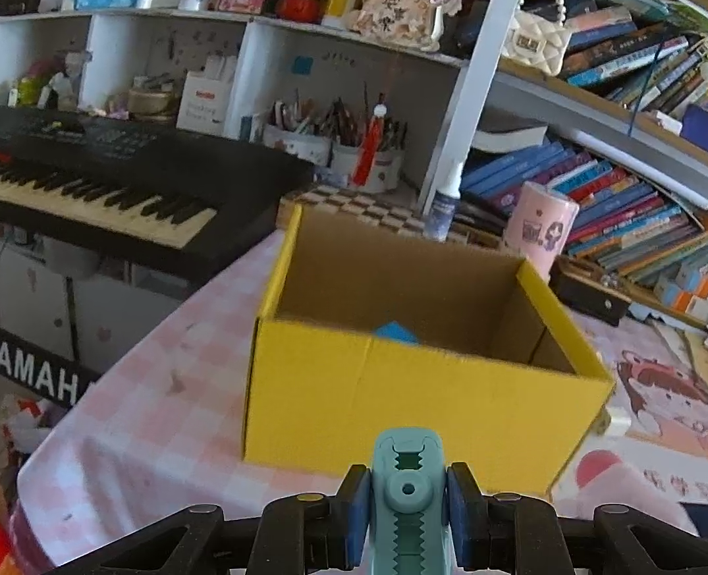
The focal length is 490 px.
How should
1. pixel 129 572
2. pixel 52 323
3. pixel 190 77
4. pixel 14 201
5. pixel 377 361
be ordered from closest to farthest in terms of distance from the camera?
pixel 129 572, pixel 377 361, pixel 14 201, pixel 190 77, pixel 52 323

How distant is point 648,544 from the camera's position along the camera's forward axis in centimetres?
6.9

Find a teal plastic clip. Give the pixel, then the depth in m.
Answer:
(409,536), 0.110 m

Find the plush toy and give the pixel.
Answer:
(623, 496)

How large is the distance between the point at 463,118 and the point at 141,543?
744mm

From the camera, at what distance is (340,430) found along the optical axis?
305mm

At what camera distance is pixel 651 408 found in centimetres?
50.9

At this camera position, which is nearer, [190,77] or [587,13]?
[587,13]

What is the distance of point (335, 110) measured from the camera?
0.93 meters

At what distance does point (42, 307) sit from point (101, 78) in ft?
1.99

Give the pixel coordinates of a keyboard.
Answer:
(70,187)

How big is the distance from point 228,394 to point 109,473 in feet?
0.38

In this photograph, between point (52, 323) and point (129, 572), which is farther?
point (52, 323)

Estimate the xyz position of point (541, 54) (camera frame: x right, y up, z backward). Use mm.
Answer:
(275, 373, -668)

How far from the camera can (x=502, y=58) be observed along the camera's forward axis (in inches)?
26.96

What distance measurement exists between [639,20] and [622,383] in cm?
62.2

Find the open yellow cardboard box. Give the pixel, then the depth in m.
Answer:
[412,391], 0.290 m

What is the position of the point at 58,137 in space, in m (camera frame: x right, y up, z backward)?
(-0.566, 0.301, -0.788)

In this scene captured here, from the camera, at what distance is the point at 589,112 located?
76.2 cm

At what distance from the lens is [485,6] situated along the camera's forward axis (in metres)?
0.67

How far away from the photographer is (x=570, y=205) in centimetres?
62.4
